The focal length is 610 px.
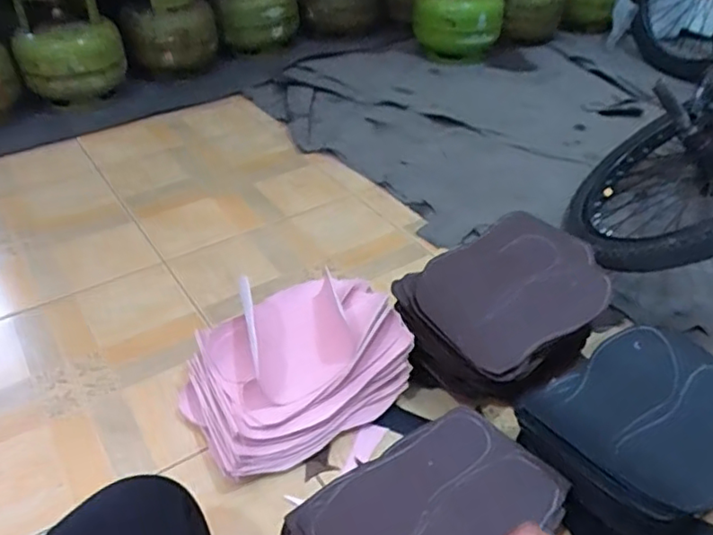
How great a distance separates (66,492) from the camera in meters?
0.712

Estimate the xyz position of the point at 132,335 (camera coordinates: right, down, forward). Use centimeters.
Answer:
(-33.4, 10.1, 90.2)

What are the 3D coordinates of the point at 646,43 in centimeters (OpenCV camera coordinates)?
(84.5, -65.2, 176.0)

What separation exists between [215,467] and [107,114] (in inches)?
42.92

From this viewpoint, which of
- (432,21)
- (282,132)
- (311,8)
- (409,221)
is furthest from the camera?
(311,8)

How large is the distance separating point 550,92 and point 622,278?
78.8 centimetres

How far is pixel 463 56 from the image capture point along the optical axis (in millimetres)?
1633

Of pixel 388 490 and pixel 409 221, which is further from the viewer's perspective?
pixel 409 221

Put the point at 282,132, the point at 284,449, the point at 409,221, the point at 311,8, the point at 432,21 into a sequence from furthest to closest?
the point at 311,8 → the point at 432,21 → the point at 282,132 → the point at 409,221 → the point at 284,449

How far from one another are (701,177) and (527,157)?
0.415 metres

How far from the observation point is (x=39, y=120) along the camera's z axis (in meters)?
1.465

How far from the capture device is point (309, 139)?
1.364 metres

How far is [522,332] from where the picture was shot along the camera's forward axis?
2.522 ft

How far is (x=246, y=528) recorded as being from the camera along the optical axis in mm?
675

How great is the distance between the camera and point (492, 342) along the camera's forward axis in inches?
29.66

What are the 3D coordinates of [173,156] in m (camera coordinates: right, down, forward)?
(-0.407, -0.247, 1.346)

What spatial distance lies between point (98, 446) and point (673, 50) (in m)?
1.752

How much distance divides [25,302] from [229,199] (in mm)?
409

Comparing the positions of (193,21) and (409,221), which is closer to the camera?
(409,221)

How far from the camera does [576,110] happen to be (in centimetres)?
156.3

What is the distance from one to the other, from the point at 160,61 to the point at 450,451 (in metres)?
1.433

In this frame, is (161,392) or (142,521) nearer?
(142,521)

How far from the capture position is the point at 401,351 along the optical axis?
762mm
